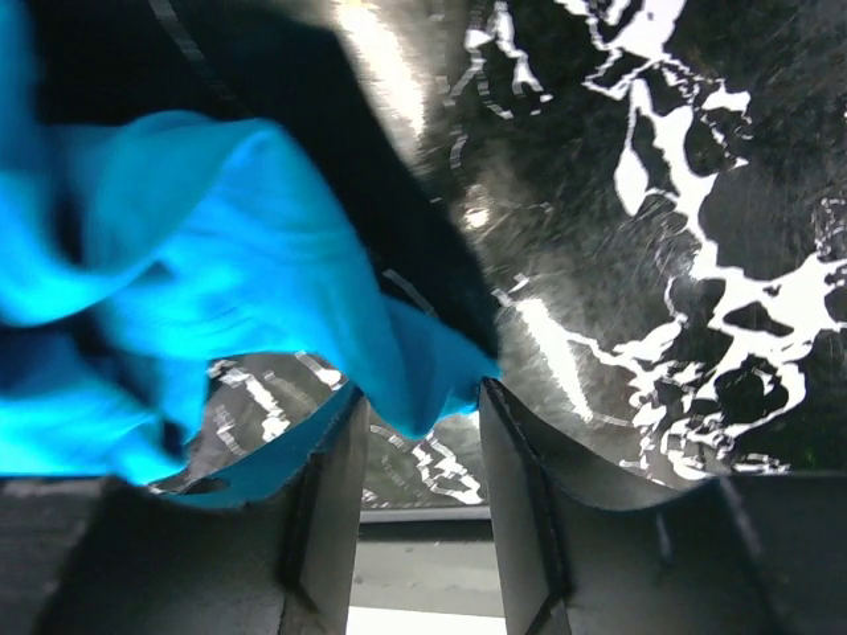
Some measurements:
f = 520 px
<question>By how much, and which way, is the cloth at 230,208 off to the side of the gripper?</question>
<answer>Left by 38 mm</answer>
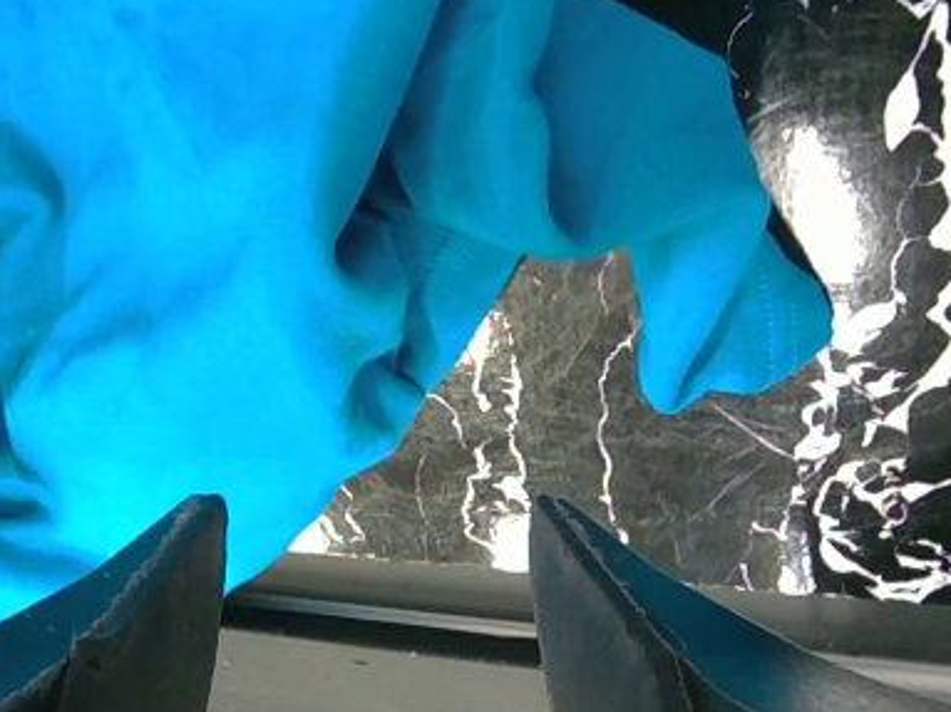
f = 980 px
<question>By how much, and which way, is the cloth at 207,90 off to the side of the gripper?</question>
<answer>Left by 32 mm</answer>
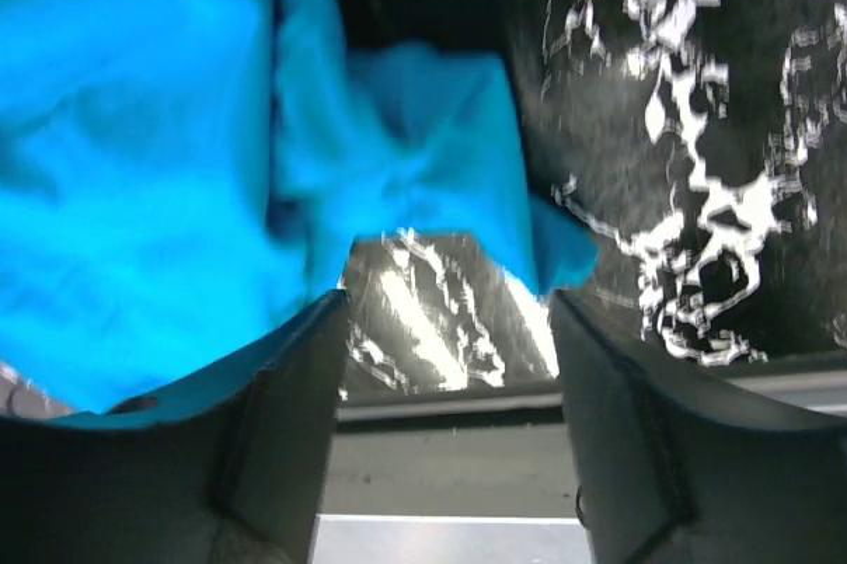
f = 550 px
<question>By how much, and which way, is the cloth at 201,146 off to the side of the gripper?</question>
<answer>Left by 73 mm</answer>
